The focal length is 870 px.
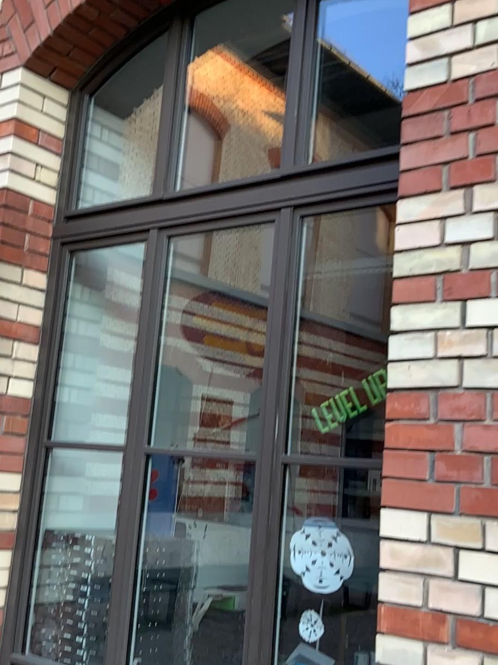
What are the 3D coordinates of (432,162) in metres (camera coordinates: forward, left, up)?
(2.16, -0.46, 0.42)

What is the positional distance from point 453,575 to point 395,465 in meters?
0.28

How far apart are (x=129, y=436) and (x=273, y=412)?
0.62 metres

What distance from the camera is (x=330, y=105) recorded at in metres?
4.74

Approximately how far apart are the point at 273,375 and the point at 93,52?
5.37ft

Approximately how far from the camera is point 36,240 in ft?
10.8

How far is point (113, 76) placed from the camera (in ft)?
11.6

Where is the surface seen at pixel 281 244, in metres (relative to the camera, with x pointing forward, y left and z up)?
(2.64, -0.10, 0.27)

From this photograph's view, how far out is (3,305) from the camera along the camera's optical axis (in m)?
3.30

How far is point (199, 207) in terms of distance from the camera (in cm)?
296

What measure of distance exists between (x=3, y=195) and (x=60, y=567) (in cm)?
147

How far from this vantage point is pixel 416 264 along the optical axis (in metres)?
2.14

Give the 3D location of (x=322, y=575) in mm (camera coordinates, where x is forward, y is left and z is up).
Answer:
(2512, -211, -700)

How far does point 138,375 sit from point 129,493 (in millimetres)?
403

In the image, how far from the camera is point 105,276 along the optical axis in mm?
3611

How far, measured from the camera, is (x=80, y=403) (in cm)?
355

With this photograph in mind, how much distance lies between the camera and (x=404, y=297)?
84.4 inches

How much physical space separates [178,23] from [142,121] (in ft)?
1.75
